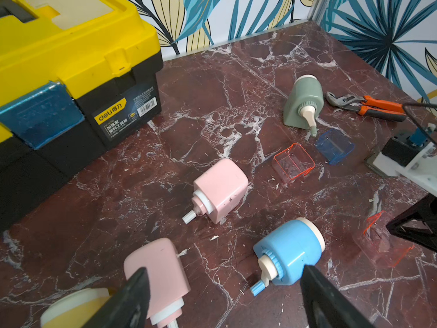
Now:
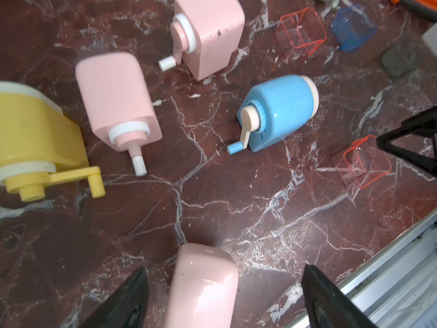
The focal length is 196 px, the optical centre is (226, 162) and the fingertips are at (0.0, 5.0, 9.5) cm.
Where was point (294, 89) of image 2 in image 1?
[300, 236]
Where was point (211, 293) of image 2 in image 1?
out of view
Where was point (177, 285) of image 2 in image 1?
out of view
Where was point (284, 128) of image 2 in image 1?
[299, 274]
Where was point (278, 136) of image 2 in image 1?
[296, 280]
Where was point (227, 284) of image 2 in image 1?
out of view
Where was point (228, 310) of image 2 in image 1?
out of view
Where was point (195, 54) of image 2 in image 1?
[212, 213]
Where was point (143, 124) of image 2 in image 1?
[180, 301]
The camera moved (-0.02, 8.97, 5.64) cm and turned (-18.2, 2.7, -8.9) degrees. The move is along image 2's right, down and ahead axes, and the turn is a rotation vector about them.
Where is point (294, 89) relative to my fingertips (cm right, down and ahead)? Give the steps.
In image 1: (300, 236)
Lens distortion: small, but non-square pixels can throw off triangulation
Depth by eye ≈ 20.2 cm
Right of the camera ≈ 7.1 cm
Down from the camera ≈ -7.0 cm
From the fingertips = (right, down, depth) - fingertips = (7.1, -7.0, 20.2) - (0.0, 5.0, 9.5) = (7.1, -12.0, 10.7) cm
Between the fingers? no
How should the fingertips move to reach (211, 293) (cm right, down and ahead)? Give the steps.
In image 1: out of view, so can't triangulate
Depth by eye ≈ 15.6 cm
Right of the camera ≈ -1.2 cm
Down from the camera ≈ 9.8 cm
From the fingertips = (right, down, depth) - fingertips = (-1.2, 9.8, 15.6) - (0.0, 5.0, 9.5) = (-1.2, 4.8, 6.1) cm
Between the fingers? no
